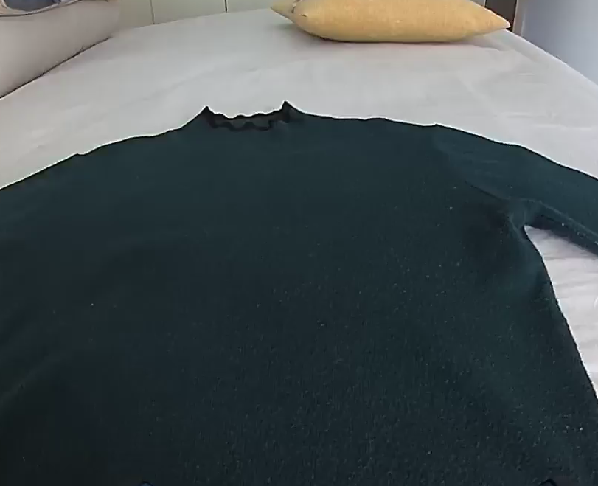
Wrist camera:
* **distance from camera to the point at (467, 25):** 79.3 centimetres
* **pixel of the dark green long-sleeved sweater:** (270, 317)
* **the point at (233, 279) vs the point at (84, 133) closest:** the point at (233, 279)
